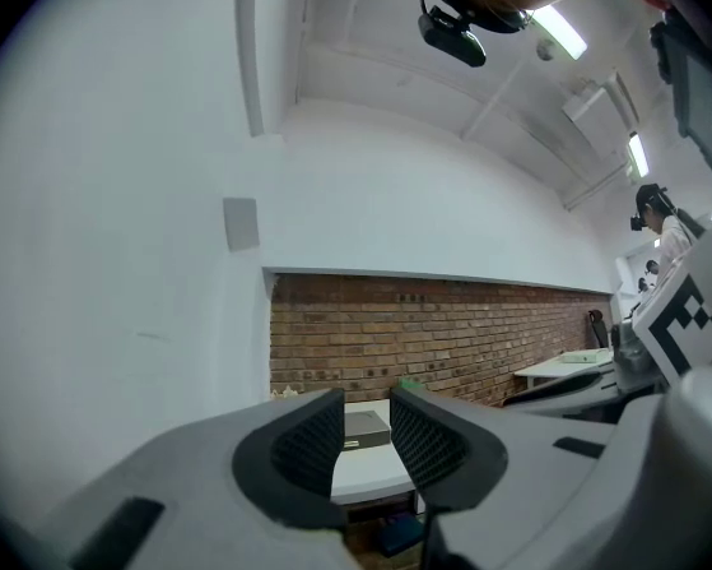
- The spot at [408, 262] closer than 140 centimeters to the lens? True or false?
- True
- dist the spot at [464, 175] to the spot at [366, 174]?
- Roughly 923 millimeters
